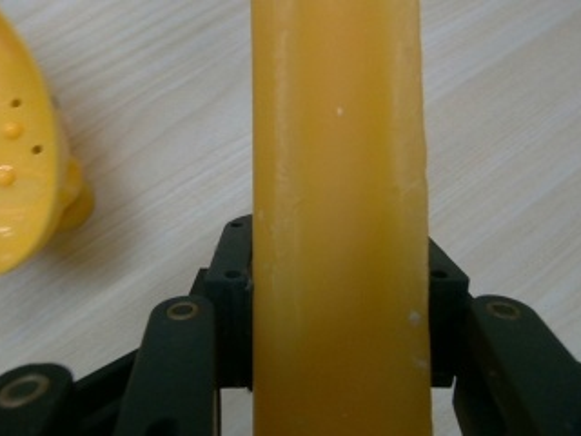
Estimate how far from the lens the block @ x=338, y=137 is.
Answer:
Roughly 7 centimeters
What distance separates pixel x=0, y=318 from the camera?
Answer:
Roughly 18 centimeters
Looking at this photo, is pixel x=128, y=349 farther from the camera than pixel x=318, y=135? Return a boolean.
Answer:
True
